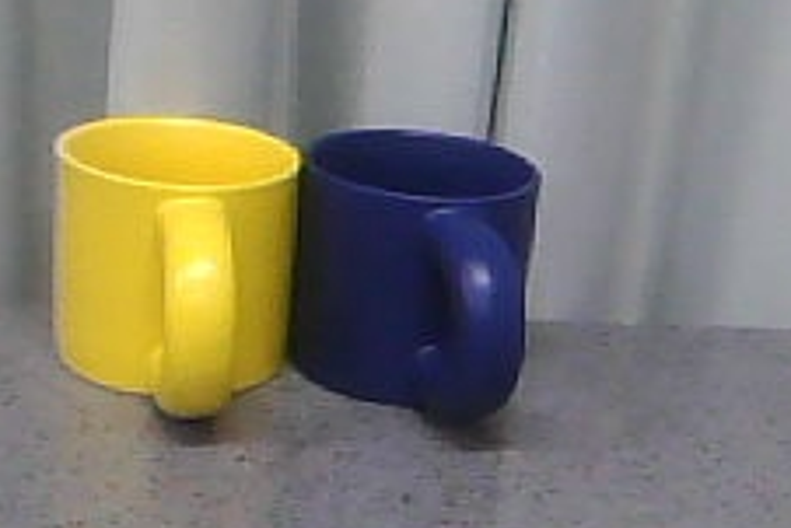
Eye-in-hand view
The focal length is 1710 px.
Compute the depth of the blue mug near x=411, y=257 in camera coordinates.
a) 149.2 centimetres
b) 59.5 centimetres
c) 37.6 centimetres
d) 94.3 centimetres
b)
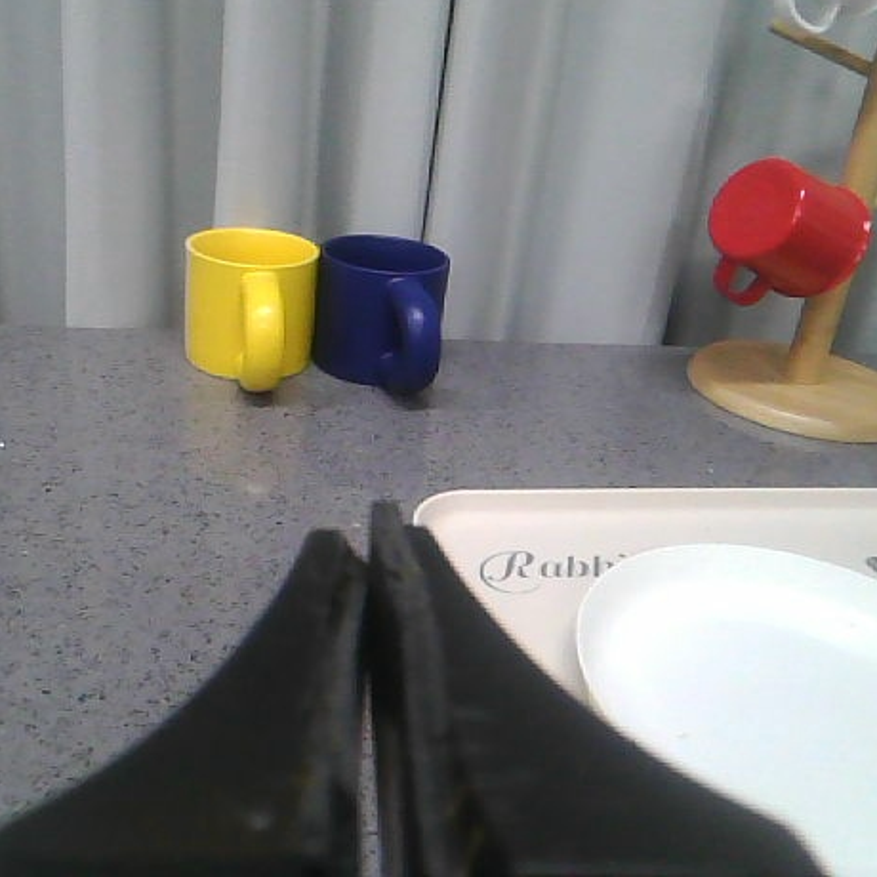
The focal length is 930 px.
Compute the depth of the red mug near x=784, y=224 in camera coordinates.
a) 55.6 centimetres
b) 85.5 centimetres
a)
